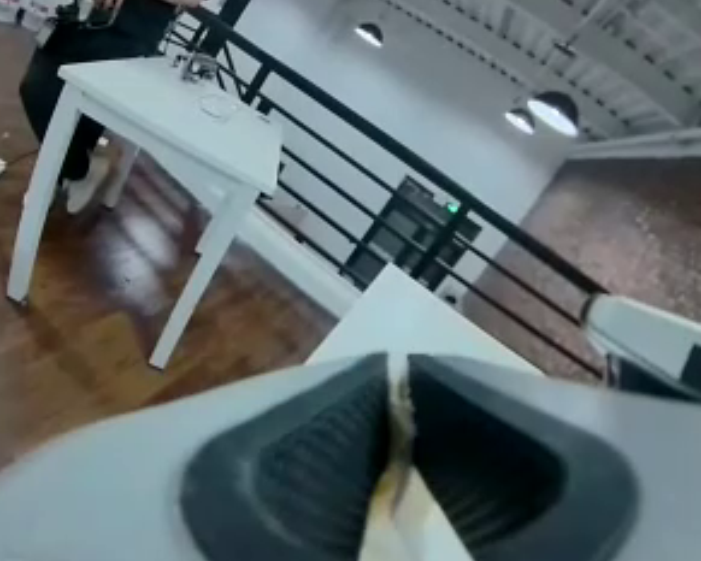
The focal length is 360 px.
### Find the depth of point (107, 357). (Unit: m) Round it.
It's 1.0 m away.

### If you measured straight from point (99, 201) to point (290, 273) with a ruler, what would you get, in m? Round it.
~1.0 m

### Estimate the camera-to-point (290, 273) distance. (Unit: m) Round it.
Somewhere near 2.0 m.

